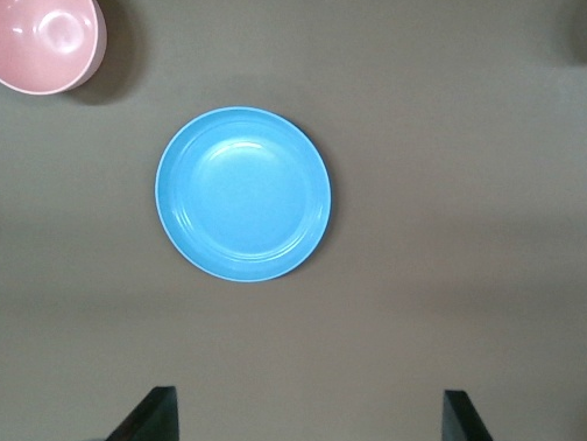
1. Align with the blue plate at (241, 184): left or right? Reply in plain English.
Relative to the gripper, the blue plate at (241, 184) is on the left.
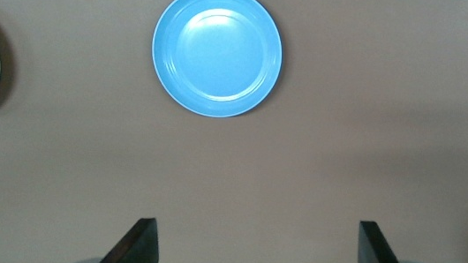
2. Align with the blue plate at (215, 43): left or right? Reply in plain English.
Relative to the gripper, the blue plate at (215, 43) is on the left.
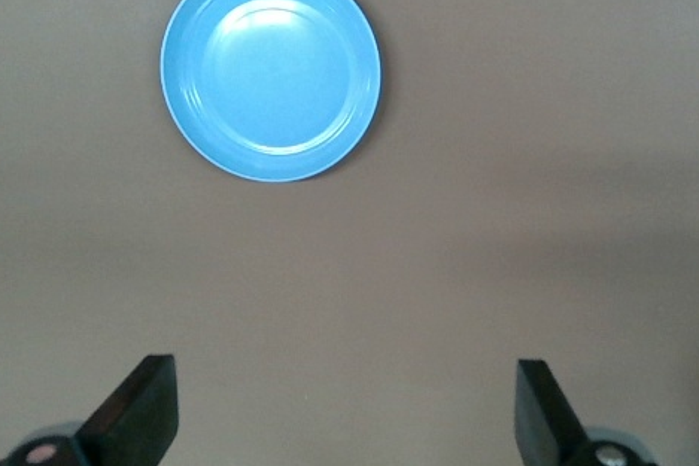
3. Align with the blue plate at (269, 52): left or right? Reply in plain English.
Relative to the gripper, the blue plate at (269, 52) is on the left.
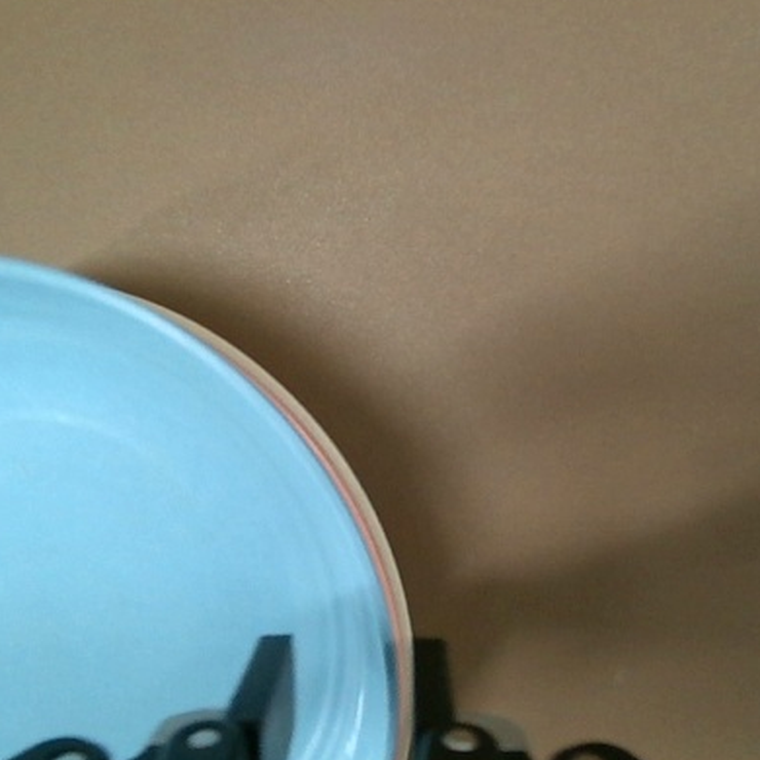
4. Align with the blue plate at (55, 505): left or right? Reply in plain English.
Relative to the gripper, the blue plate at (55, 505) is on the left.
